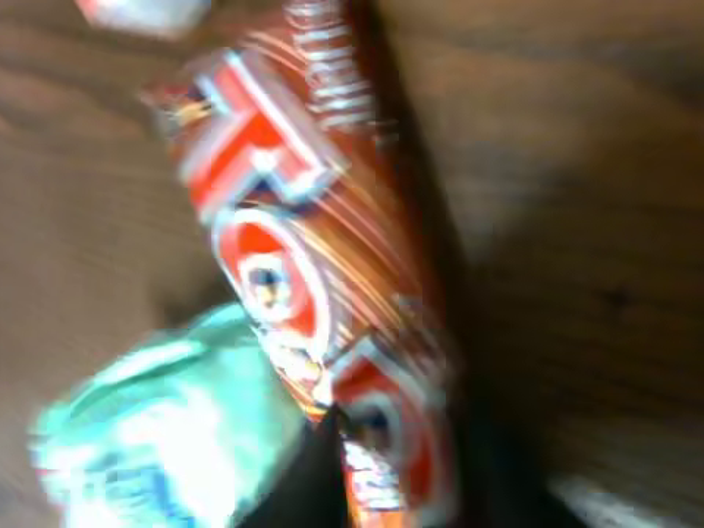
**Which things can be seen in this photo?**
There is a brown wrapper with big red letters, a shiny teal packet, part of a pale and reddish item, and dark gripper parts on a brown surface.

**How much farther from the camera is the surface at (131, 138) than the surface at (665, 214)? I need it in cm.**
Approx. 7.8 cm

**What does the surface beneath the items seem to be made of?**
It seems to be made of wood.

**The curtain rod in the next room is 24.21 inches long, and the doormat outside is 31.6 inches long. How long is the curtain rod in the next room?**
The curtain rod is 24.21 inches long.

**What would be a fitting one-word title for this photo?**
Wrappers

